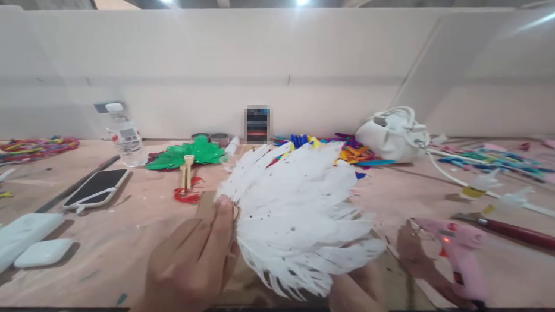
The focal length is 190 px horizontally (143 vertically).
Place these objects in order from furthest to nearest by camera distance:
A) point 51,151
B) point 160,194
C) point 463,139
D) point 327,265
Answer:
point 463,139 → point 51,151 → point 160,194 → point 327,265

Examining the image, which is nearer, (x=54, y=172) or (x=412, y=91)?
(x=54, y=172)

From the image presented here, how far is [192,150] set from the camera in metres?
0.547

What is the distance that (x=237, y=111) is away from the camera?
0.783 metres

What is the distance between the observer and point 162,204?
377mm

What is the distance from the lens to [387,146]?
23.88 inches

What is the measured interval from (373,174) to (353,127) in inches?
13.01

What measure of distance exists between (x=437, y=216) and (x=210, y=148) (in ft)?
1.845

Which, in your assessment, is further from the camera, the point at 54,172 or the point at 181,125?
the point at 181,125

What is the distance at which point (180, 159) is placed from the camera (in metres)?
0.510

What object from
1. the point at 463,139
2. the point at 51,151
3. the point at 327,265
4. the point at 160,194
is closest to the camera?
the point at 327,265

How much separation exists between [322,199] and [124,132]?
49.9 centimetres

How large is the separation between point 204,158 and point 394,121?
60.3 cm

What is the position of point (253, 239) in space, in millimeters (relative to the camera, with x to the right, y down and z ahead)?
(-23, 99, 180)

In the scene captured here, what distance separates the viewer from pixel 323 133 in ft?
2.503

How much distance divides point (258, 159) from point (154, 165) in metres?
0.406

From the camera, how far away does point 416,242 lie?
37.3 centimetres

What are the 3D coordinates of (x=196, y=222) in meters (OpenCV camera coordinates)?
(-0.084, 0.090, 0.192)

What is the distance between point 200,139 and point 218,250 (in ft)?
1.719

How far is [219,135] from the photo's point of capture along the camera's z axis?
0.642 meters

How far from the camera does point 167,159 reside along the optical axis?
1.670 feet

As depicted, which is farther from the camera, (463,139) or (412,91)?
(463,139)

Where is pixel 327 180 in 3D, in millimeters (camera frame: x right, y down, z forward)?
(40, 26, 172)
